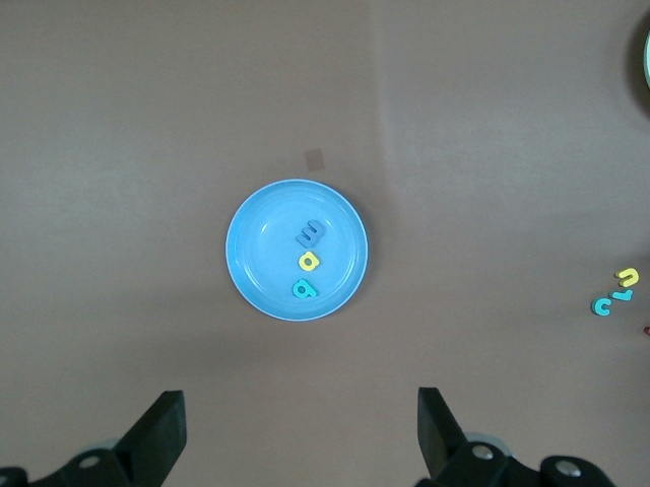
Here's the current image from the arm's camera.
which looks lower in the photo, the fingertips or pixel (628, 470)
pixel (628, 470)
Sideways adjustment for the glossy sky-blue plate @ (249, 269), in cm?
left by 10.4 centimeters
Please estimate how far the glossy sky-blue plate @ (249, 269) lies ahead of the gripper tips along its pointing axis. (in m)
0.405 meters
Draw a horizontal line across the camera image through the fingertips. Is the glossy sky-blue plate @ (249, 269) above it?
yes
